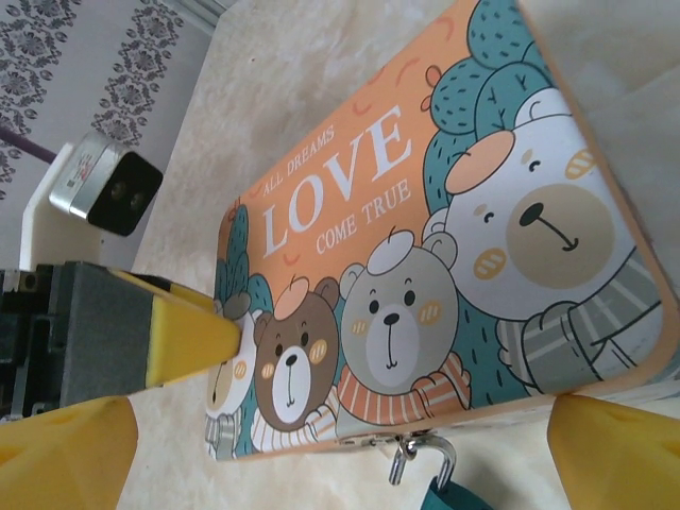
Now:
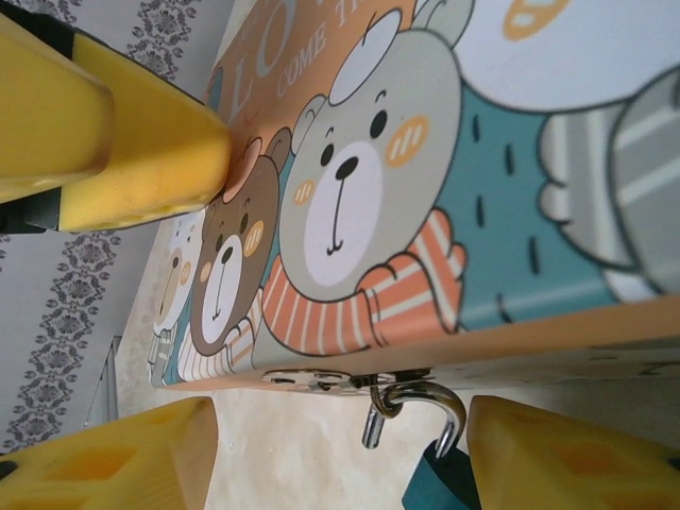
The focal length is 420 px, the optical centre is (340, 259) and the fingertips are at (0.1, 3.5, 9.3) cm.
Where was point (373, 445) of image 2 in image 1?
[397, 482]
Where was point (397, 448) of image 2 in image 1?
[402, 489]
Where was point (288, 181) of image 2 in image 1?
[343, 316]
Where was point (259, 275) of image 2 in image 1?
[331, 377]
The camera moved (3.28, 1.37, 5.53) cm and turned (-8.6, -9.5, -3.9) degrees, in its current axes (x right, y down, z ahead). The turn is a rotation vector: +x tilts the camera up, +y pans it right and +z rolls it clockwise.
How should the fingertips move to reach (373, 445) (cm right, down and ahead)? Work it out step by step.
Same point in image 1: (397, 482)
Lens distortion: small
Corrected for the turn = (397, 482) rotated by (8.6, 9.5, 3.9) degrees = (451, 418)
Parallax in x = 451 - 373 = 78 px
Pixels from centre = 451 - 340 = 111 px
Depth = (focal length * move right - pixels from centre * move ahead) / parallax = (420 * 3.28 - 111 * 5.53) / 78 = (1377.6 - 613.83) / 78 = 763.77 / 78 = 9.8 cm
Right of the camera = (x - centre x) * depth / focal length = (373 - 340) * 9.8 / 420 = 0.8 cm
Down from the camera = (y - centre y) * depth / focal length = (445 - 259) * 9.8 / 420 = 4.3 cm
Offset = (right, down, depth) - fingertips = (0.8, 4.3, 9.8) - (0.1, 3.5, 9.3) = (0.7, 0.8, 0.5) cm
Would the fingertips close on that exact spot? yes
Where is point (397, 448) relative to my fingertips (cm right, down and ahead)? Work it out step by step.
Same point in image 1: (402, 489)
Lens distortion: small
Corrected for the turn = (402, 489) rotated by (8.6, 9.5, 3.9) degrees = (455, 425)
Parallax in x = 455 - 397 = 58 px
Pixels from centre = 455 - 340 = 115 px
Depth = (focal length * move right - pixels from centre * move ahead) / parallax = (420 * 3.28 - 115 * 5.53) / 58 = (1377.6 - 635.95) / 58 = 741.65 / 58 = 12.8 cm
Right of the camera = (x - centre x) * depth / focal length = (397 - 340) * 12.8 / 420 = 1.7 cm
Down from the camera = (y - centre y) * depth / focal length = (448 - 259) * 12.8 / 420 = 5.8 cm
Offset = (right, down, depth) - fingertips = (1.7, 5.8, 12.8) - (0.1, 3.5, 9.3) = (1.6, 2.3, 3.5) cm
Would the fingertips close on that exact spot? no
